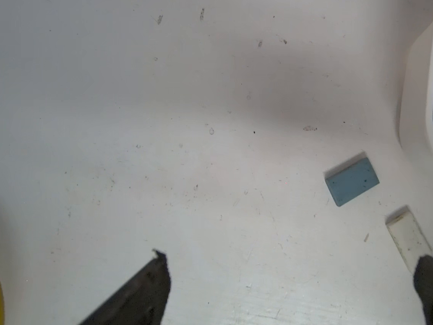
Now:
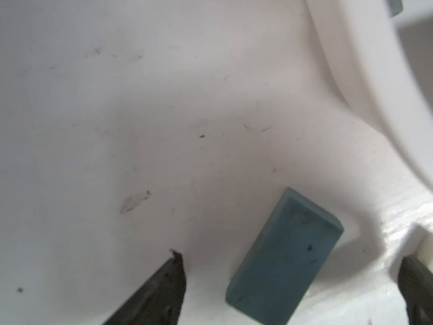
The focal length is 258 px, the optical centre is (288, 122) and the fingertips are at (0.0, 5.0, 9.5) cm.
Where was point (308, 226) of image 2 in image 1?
[368, 172]
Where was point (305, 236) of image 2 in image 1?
[366, 175]
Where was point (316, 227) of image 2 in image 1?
[371, 174]
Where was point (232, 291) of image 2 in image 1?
[329, 177]
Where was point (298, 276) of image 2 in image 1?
[356, 188]
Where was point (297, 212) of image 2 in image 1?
[367, 164]
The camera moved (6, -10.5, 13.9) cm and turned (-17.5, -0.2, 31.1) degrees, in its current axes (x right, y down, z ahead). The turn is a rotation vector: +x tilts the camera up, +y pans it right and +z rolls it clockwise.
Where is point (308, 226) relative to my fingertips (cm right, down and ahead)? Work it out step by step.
Same point in image 1: (368, 172)
Lens distortion: small
Without the rotation = (368, 172) rotated by (17.5, 0.2, -31.1) degrees = (363, 47)
Disparity in y = 47 - 226 = -179 px
Pixels from centre = 47 - 122 = -75 px
Depth = (focal length * move down - pixels from centre * move ahead) / disparity = (258 * (-10.5) - (-75) * 13.9) / (-179) = (-2709 - (-1042.5)) / (-179) = -1666.5 / (-179) = 9.3 cm
Right of the camera: about 0.7 cm
Down from the camera: about 3.5 cm
From the fingertips = (right, down, depth) - fingertips = (0.7, 3.5, 9.3) - (0.0, 5.0, 9.5) = (0.7, -1.5, -0.2) cm
If I closed now, would that point be between the fingertips? maybe
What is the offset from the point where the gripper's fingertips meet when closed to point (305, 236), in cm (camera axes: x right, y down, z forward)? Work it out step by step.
Same point in image 1: (366, 175)
Lens distortion: small
Without the rotation = (366, 175) rotated by (17.5, 0.2, -31.1) degrees = (363, 51)
Disparity in y = 51 - 236 = -185 px
Pixels from centre = 51 - 122 = -71 px
Depth = (focal length * move down - pixels from centre * move ahead) / disparity = (258 * (-10.5) - (-71) * 13.9) / (-185) = (-2709 - (-986.9)) / (-185) = -1722.1 / (-185) = 9.3 cm
Right of the camera: about 0.6 cm
Down from the camera: about 3.8 cm
From the fingertips = (right, down, depth) - fingertips = (0.6, 3.8, 9.3) - (0.0, 5.0, 9.5) = (0.6, -1.2, -0.2) cm
If I closed now, would that point be between the fingertips? maybe
